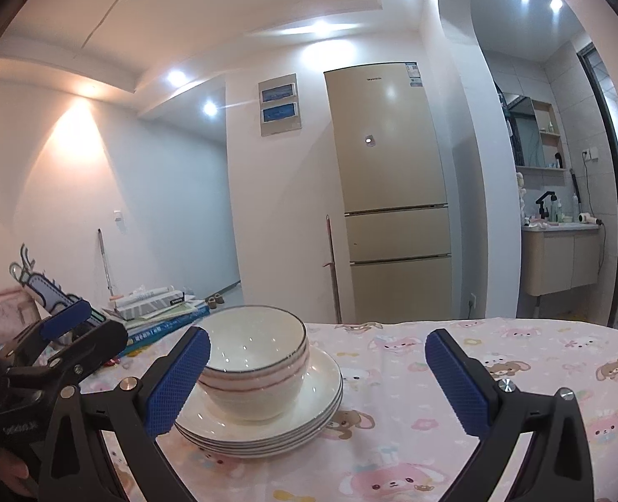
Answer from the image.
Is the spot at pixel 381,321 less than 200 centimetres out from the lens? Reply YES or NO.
YES

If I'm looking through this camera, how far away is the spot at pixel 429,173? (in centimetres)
Approximately 112.1 centimetres.

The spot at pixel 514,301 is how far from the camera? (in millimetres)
Roughly 1135 millimetres.

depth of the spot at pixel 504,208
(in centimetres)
Roughly 109.2 centimetres from the viewpoint.

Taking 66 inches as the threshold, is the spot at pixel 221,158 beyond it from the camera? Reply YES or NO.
YES

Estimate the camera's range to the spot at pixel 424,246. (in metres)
1.174 metres.

